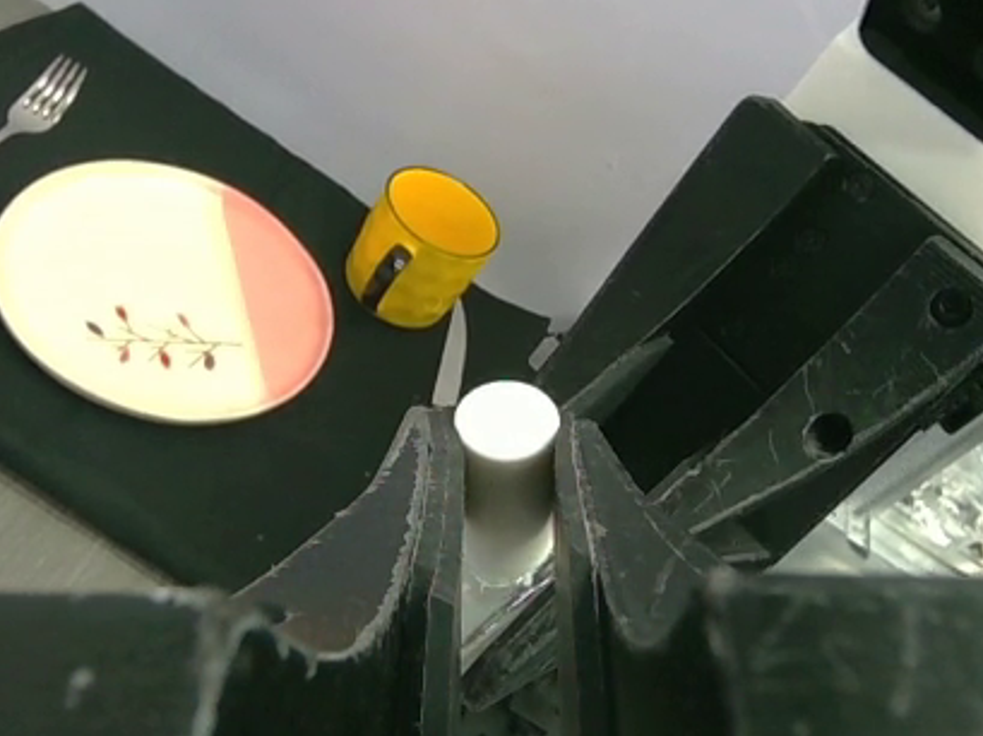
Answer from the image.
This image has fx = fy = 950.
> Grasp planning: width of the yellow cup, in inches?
3.3 inches
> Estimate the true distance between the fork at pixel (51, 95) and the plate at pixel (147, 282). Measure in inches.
6.8 inches
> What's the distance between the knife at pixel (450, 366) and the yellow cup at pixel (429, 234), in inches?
3.9 inches
